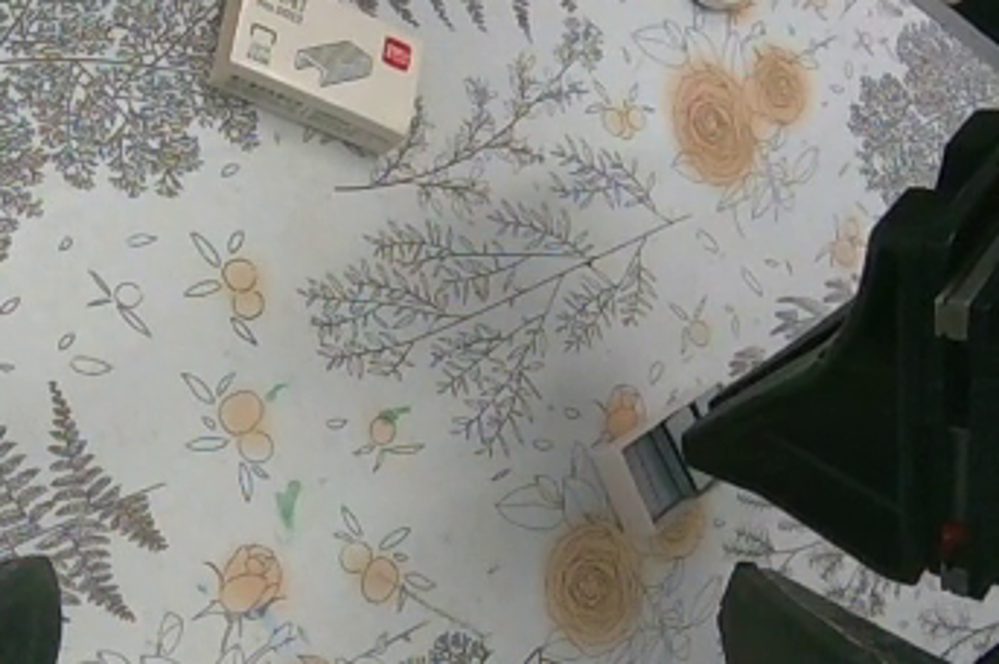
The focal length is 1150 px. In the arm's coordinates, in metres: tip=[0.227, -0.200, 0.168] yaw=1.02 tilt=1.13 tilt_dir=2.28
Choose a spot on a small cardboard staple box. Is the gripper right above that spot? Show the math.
Small cardboard staple box: at (318, 56)
Going straight down, the gripper lands at: (59, 608)
Gap right in the picture ≈ 0.054 m
Gap up in the picture ≈ 0.147 m
Picture right, in the arm's axes = (cos(yaw), sin(yaw)) = (cos(1.02), sin(1.02)) = (0.523, 0.852)
Picture up, in the arm's axes = (-sin(yaw), cos(yaw)) = (-0.852, 0.523)
Move = gap right × picture right + gap up × picture up = 0.054 × (0.523, 0.852) + 0.147 × (-0.852, 0.523) = (-0.097, 0.123) m
Goal = tip + move = (0.227, -0.200) + (-0.097, 0.123) = (0.130, -0.077) m
Length of the move = √((-0.097)² + 0.123²) = 0.157 m
Lined up (within 0.02 m)? 0.157 ≥ 0.02, so no
